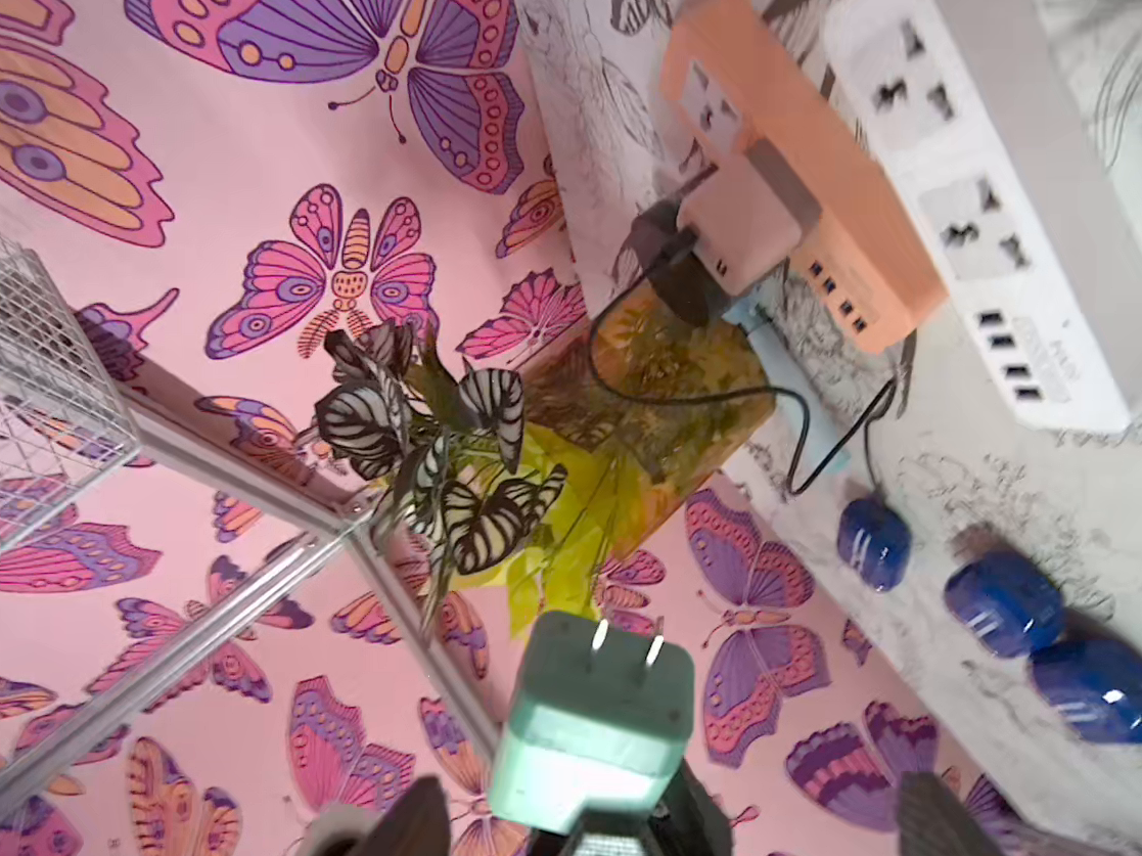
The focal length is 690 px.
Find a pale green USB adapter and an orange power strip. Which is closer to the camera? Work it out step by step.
Pale green USB adapter: pixel (602, 702), depth: about 15.6 cm
Orange power strip: pixel (738, 92), depth: about 28.6 cm
Depths: 15.6 < 28.6
Answer: pale green USB adapter
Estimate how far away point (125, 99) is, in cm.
40.8
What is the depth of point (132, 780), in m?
0.802
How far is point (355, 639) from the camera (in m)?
0.850
